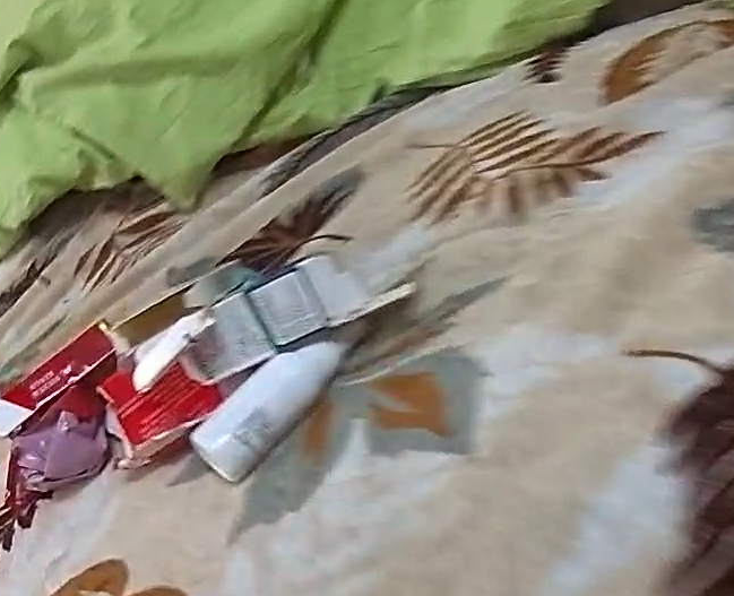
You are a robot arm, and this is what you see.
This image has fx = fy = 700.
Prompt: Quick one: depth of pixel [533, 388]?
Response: 10.4 inches

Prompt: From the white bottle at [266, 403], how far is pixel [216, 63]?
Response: 15.1 inches

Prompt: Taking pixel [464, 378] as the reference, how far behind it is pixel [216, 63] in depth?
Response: 11.3 inches

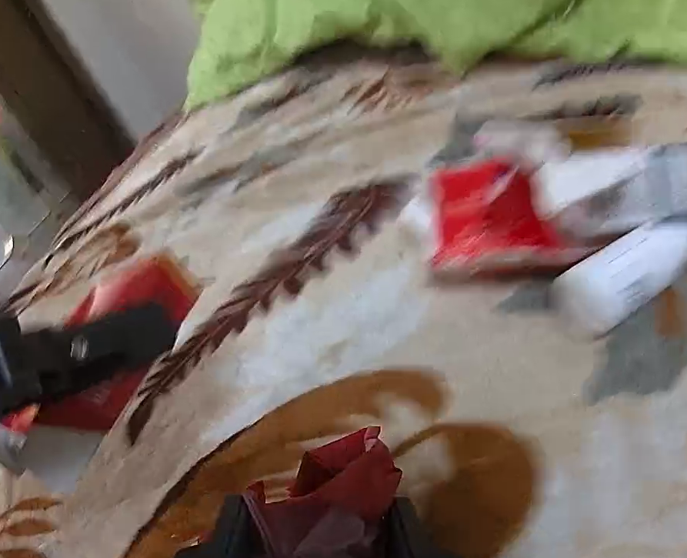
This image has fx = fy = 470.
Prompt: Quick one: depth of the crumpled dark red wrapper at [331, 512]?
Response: 4.0 inches

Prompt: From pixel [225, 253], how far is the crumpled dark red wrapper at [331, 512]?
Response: 9.4 inches

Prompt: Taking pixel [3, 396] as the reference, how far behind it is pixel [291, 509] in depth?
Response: 1.1 inches

